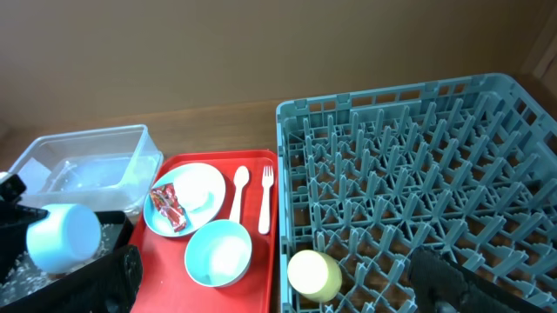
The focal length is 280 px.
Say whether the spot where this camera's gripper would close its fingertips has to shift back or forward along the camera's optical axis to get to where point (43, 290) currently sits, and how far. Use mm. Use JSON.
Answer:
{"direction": "back", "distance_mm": 33}

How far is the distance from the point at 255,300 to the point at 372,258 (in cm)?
20.9

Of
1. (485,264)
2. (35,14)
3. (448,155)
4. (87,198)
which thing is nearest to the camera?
(485,264)

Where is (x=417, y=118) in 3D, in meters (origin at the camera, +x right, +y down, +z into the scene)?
(0.327, -0.086, 0.649)

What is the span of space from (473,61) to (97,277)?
87.8 centimetres

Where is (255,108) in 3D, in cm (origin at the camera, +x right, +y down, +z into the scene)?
(-5.8, -13.5, 80.5)

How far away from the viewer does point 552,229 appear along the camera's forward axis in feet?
1.455

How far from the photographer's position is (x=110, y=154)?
74.2cm

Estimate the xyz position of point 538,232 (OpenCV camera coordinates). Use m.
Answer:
(0.430, 0.126, 0.458)

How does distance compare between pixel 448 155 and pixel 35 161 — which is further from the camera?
pixel 35 161

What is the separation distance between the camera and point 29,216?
427 millimetres

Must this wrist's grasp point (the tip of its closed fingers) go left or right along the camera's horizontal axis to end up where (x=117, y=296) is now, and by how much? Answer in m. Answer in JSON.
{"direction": "left", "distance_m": 0.046}

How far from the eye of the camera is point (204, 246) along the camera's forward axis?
525 mm

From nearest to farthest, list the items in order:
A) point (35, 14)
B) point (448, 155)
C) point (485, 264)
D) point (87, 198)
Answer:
point (485, 264), point (448, 155), point (87, 198), point (35, 14)

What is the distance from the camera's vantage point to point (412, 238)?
477mm

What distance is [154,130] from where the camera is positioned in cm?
81.5

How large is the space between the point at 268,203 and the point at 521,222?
1.442 ft

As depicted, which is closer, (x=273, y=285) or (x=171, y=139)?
(x=273, y=285)

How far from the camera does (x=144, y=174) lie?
2.102 feet

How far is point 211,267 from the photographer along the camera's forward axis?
0.514 m

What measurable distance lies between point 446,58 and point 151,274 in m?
0.828

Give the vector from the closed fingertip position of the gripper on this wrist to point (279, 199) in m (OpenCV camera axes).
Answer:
(0.007, 0.038, 0.377)

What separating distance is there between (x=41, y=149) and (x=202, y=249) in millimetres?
530

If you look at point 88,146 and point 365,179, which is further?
point 88,146

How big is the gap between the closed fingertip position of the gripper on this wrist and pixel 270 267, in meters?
0.422

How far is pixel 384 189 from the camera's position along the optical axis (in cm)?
54.6

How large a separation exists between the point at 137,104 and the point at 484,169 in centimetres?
89.9
